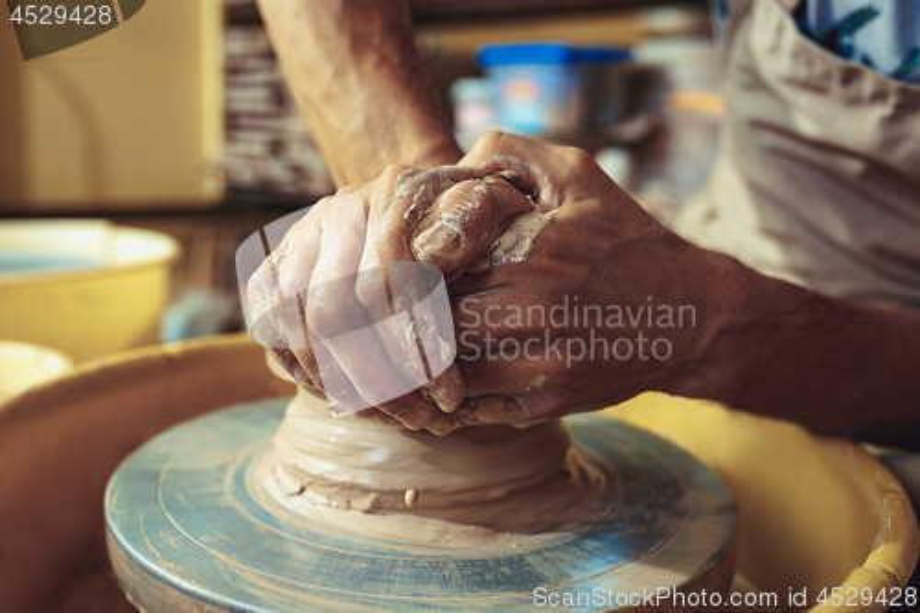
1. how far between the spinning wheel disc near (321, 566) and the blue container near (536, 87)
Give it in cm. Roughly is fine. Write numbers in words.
eighty-nine centimetres
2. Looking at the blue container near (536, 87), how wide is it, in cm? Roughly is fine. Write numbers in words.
fifteen centimetres
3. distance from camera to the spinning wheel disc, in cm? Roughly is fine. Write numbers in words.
forty-three centimetres
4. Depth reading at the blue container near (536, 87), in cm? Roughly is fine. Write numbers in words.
one hundred twenty-two centimetres
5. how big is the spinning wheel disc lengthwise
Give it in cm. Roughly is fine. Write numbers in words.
twenty-eight centimetres
